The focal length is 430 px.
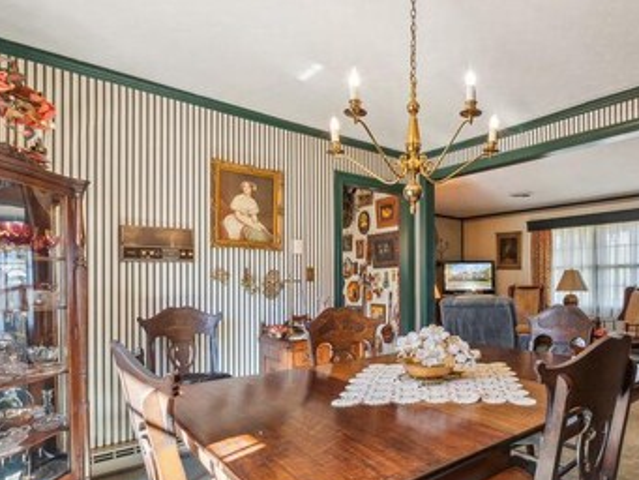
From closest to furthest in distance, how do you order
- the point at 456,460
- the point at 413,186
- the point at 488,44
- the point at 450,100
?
the point at 456,460, the point at 413,186, the point at 488,44, the point at 450,100

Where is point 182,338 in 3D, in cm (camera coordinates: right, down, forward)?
(-82, 66, 312)

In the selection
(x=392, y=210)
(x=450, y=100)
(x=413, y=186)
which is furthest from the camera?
(x=392, y=210)

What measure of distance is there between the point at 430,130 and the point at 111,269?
2564 millimetres

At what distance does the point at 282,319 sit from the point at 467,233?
5.59 metres

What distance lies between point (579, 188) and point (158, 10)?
5153 mm

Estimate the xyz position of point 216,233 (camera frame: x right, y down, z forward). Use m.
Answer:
(-0.66, -0.02, 3.47)

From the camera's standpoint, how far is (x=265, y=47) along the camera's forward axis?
2.66 m

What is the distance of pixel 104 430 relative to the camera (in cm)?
303

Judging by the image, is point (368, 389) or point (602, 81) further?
point (602, 81)

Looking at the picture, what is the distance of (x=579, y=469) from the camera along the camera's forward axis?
3.34 ft

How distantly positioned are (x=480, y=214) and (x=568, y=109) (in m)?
4.96

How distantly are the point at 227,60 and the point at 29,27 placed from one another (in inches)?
36.2

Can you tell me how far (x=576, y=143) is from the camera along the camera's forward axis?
2.95m

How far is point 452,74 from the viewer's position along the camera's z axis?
2670 mm

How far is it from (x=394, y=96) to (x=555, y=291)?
198 inches

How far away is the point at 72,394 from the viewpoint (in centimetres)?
244

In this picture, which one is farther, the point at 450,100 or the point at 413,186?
the point at 450,100

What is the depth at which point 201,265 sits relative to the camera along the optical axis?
342 cm

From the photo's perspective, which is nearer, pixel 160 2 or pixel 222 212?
pixel 160 2

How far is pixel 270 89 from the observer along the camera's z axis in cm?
319

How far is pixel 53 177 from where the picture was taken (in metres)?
2.42

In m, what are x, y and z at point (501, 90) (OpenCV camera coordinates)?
(1.27, -1.02, 2.84)
